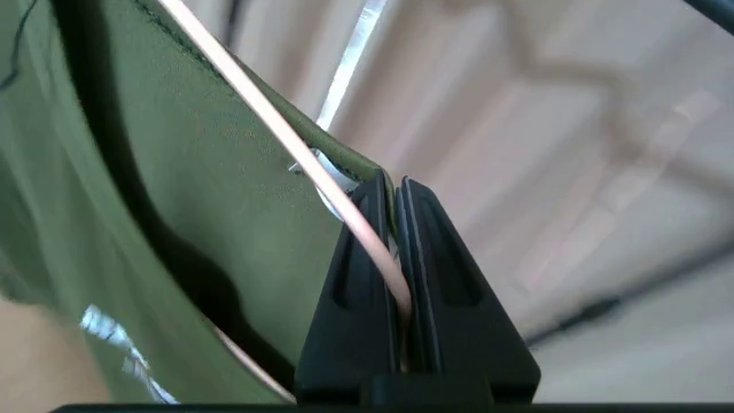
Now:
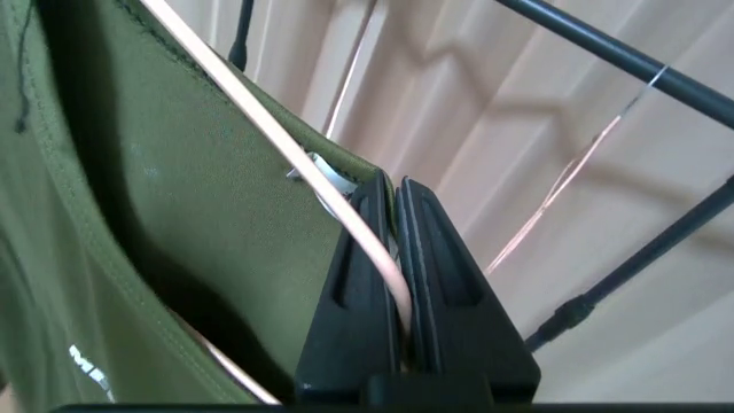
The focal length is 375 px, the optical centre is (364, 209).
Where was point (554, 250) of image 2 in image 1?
[581, 235]
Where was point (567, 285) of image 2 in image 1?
[589, 271]
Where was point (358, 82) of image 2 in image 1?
[377, 30]
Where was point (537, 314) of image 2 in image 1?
[552, 299]
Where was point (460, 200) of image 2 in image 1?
[482, 173]
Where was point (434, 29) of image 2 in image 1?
out of view
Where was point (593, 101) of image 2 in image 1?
[658, 69]
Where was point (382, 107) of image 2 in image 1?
[403, 61]
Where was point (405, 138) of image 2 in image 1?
[427, 99]
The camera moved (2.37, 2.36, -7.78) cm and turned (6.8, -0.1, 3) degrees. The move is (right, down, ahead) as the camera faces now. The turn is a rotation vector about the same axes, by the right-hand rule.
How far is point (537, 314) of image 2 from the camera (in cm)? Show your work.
In image 1: (552, 299)
Lens distortion: small
Without the rotation = (552, 299) rotated by (-6.8, 0.1, -3) degrees = (565, 337)
Disparity in x = 565 − 537 = 28 px
Pixels from centre = 565 − 364 = 201 px
Depth = (focal length × move right − pixels from centre × move ahead) ÷ disparity = (375 × 2.37 − 201 × (-7.78)) ÷ 28 = (888.75 − (-1563.78)) ÷ 28 = 2452.53 ÷ 28 = 87.6 cm
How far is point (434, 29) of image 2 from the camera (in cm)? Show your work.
In image 1: out of view, so can't triangulate
Estimated depth ≈ 66.4 cm
